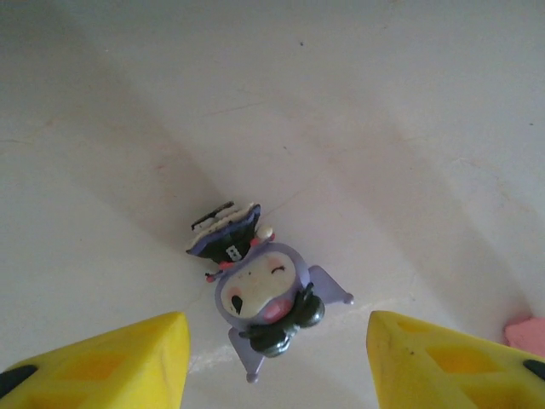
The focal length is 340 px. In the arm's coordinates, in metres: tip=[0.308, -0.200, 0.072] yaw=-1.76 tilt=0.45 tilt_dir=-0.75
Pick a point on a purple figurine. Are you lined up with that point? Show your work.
Purple figurine: pixel (271, 296)
Where the gripper would land: (262, 302)
Gap right in the picture ≈ 0.004 m
Gap up in the picture ≈ 0.002 m
Picture right, in the arm's axes = (cos(yaw), sin(yaw)) = (cos(-1.76), sin(-1.76)) = (-0.188, -0.982)
Picture up, in the arm's axes = (-sin(yaw), cos(yaw)) = (0.982, -0.188)
Move = gap right · picture right + gap up · picture up = 0.004 · (-0.188, -0.982) + 0.002 · (0.982, -0.188) = (0.001, -0.004) m
Goal = tip + move = (0.308, -0.200) + (0.001, -0.004) = (0.309, -0.204) m
Distance to move = √(0.001² + (-0.004)²) = 0.004 m
Lined up (within 0.02 m)? 0.004 < 0.02, so yes
